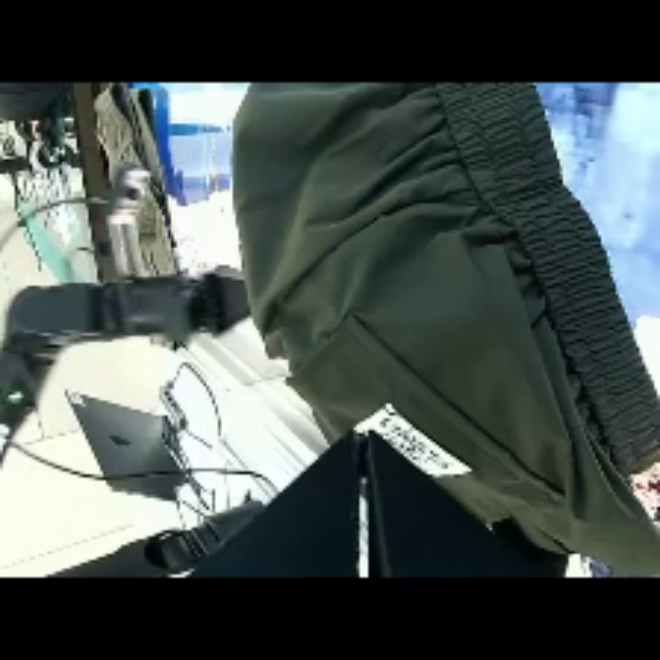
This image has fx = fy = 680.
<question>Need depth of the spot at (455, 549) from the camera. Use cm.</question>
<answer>10.3 centimetres</answer>
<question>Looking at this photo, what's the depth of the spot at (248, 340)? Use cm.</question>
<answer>74.5 centimetres</answer>
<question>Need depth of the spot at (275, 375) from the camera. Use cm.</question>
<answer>71.0 centimetres</answer>
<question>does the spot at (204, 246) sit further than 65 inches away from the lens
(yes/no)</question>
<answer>No</answer>
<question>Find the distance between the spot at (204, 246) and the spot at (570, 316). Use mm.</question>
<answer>505 millimetres</answer>
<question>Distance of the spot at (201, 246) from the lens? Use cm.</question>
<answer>78.1 centimetres</answer>
